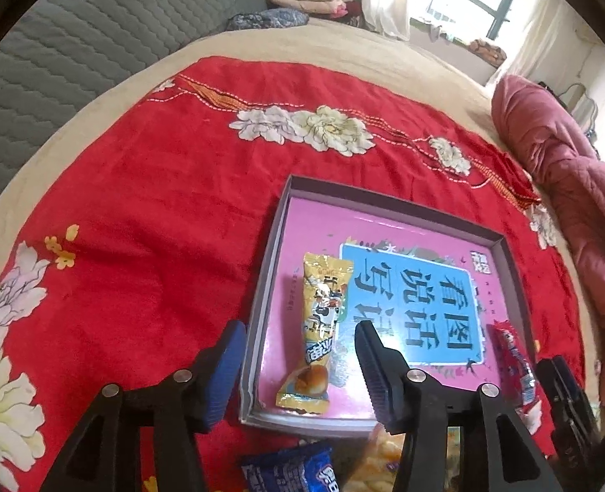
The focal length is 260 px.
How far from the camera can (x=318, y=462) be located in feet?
0.39

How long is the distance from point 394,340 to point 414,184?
21.5 cm

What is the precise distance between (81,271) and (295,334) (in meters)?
0.21

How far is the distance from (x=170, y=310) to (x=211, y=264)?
0.171 ft

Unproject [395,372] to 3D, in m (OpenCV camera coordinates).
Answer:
(0.032, 0.043, 0.076)

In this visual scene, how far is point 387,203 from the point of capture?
0.888ft

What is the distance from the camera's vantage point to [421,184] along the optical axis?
323 mm

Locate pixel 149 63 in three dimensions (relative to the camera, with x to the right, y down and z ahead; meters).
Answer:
(-0.414, -0.505, 0.479)

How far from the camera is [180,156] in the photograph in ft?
0.91

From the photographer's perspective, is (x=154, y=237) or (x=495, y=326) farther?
(x=495, y=326)

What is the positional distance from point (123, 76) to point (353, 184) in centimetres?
61.6

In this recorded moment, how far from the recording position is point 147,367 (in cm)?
14.7

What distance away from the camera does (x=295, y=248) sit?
0.24m

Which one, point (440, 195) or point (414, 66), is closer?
point (440, 195)

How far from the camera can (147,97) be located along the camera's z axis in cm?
32.9

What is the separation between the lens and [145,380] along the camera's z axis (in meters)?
0.14

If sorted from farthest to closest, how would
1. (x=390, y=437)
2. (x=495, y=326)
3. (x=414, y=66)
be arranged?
(x=414, y=66) > (x=495, y=326) > (x=390, y=437)

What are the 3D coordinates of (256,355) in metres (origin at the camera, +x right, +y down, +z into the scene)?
(-0.034, 0.081, 0.178)

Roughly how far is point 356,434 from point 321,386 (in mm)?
43

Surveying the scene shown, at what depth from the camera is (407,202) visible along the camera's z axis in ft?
0.87

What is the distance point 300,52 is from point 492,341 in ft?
2.58

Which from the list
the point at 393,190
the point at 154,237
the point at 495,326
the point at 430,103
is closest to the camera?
the point at 154,237

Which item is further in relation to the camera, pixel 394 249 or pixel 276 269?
pixel 394 249
